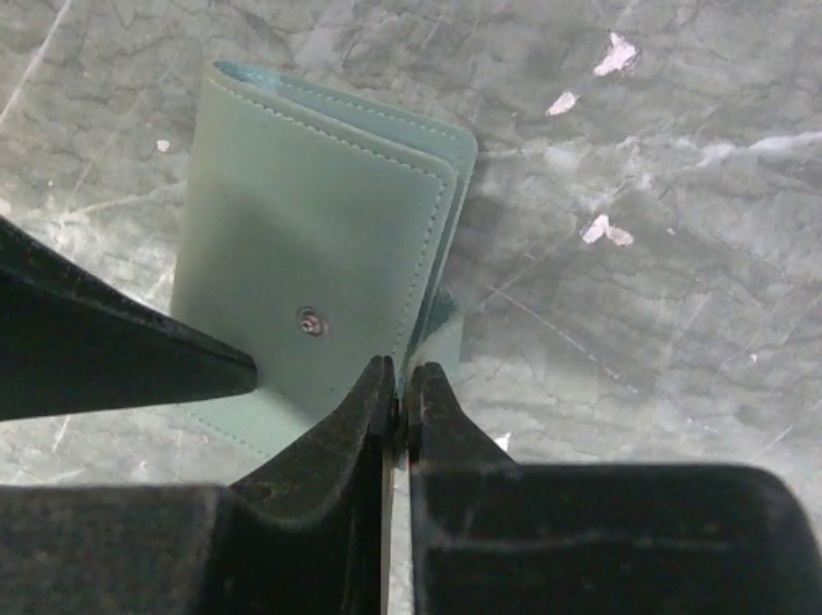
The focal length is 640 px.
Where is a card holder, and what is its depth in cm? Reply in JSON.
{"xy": [326, 194], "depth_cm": 15.6}
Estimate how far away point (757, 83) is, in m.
0.14
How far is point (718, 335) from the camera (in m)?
0.16
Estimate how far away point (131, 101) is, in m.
0.19
